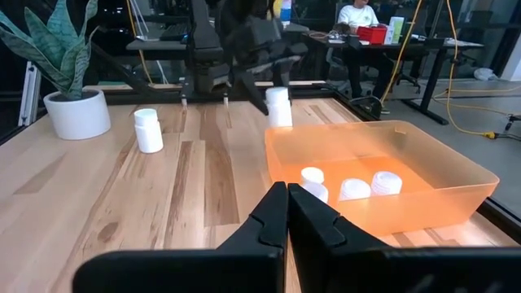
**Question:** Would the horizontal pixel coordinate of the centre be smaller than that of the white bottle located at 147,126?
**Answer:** no

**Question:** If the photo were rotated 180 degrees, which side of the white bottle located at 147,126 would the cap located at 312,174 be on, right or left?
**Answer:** left

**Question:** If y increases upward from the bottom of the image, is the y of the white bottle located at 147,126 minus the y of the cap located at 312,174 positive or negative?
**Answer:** positive

